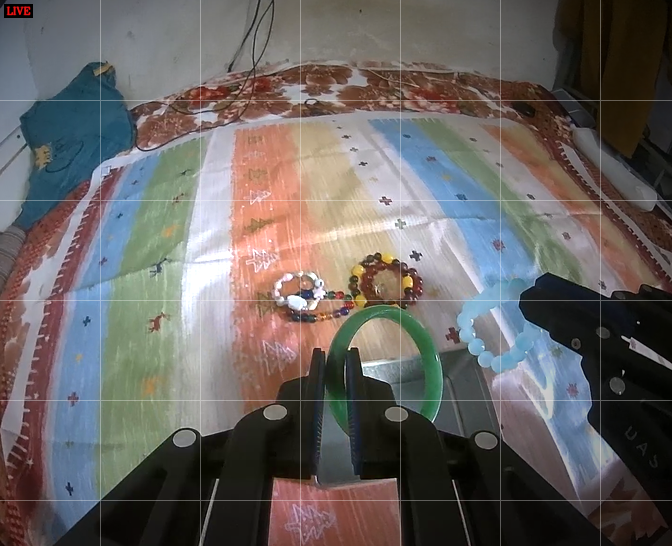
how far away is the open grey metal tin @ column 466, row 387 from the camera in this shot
Depth: 219 millimeters.
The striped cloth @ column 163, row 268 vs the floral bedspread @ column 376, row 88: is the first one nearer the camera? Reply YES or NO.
YES.
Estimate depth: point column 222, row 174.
Depth: 474 millimeters.
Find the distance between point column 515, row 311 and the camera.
Maybe 312 millimeters.
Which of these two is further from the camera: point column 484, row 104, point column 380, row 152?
The more distant is point column 484, row 104.
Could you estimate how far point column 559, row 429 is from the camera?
Around 211 millimeters.
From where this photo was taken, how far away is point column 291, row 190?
Estimated at 448 millimeters.
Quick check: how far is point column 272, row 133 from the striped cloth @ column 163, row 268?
About 389 millimeters.
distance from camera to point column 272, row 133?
574 millimeters, roughly.
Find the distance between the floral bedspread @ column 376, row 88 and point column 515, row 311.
Roughly 741 millimeters in a straight line.
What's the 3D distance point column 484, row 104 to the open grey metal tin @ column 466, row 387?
That's roughly 919 millimeters.
